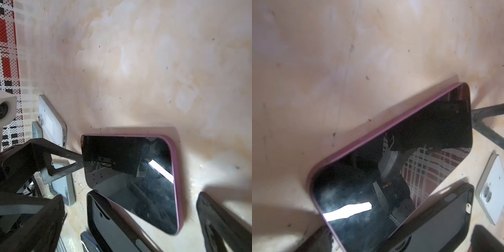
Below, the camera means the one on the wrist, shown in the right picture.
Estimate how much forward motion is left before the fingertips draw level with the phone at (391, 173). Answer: 3.0 centimetres.
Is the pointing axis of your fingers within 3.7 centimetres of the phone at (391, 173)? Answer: Yep.
